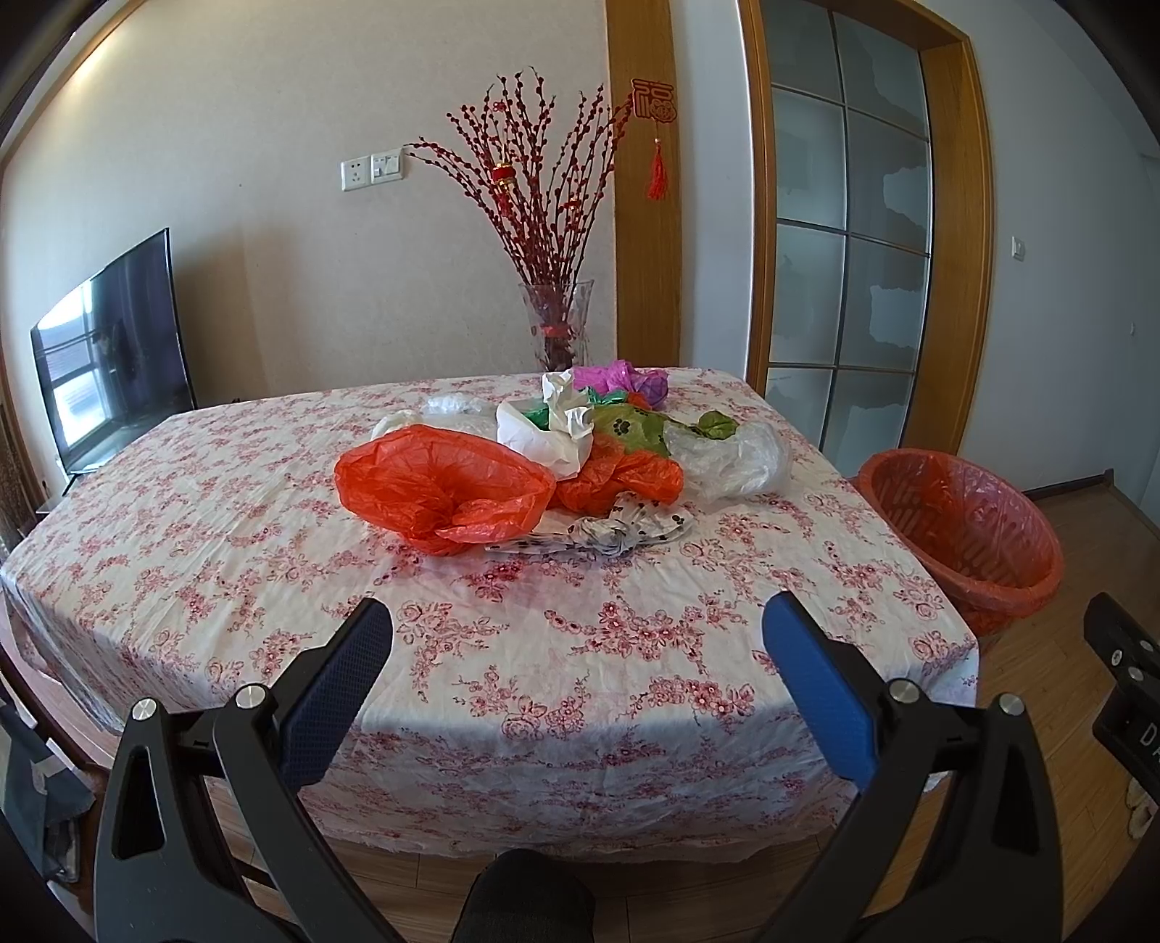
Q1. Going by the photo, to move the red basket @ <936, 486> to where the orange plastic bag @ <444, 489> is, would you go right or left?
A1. left

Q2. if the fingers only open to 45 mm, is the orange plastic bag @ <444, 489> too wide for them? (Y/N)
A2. Y

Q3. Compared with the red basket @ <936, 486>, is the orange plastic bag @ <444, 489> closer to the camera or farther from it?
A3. closer

